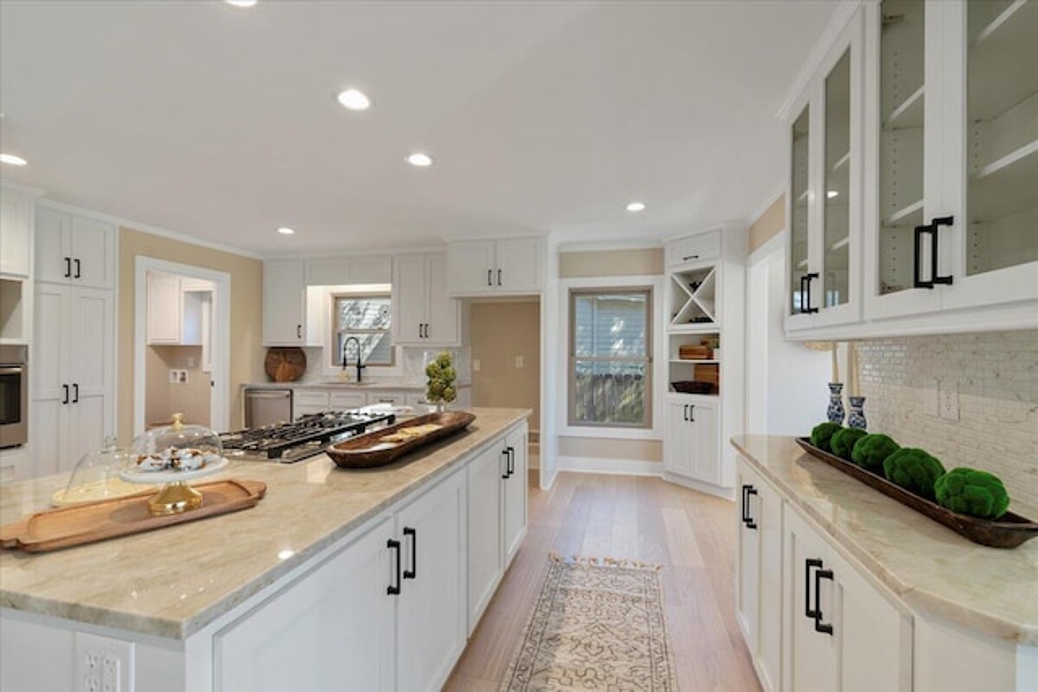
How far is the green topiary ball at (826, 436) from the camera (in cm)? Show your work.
Endpoints: (831, 421), (818, 448)
Actual size ≈ 11.8 cm
Size in the image = √((831 − 818)² + (448 − 421)²) = 30 px
Focal length ≈ 470 px
Distance = focal length × actual size ÷ size in the image = 470 × 11.8 ÷ 30 = 184.9 cm
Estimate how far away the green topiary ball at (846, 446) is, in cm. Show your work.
Endpoints: (854, 428), (839, 458)
Actual size ≈ 11.8 cm
Size in the image = √((854 − 839)² + (458 − 428)²) = 34 px
Distance = focal length × actual size ÷ size in the image = 470 × 11.8 ÷ 34 = 163.1 cm
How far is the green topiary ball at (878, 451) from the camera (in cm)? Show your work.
Endpoints: (885, 434), (862, 468)
Actual size ≈ 12.7 cm
Size in the image = √((885 − 862)² + (468 − 434)²) = 41 px
Distance = focal length × actual size ÷ size in the image = 470 × 12.7 ÷ 41 = 145.6 cm
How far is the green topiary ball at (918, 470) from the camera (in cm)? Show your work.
Endpoints: (886, 457), (937, 481)
Actual size ≈ 15.1 cm
Size in the image = √((937 − 886)² + (481 − 457)²) = 56 px
Distance = focal length × actual size ÷ size in the image = 470 × 15.1 ÷ 56 = 126.7 cm
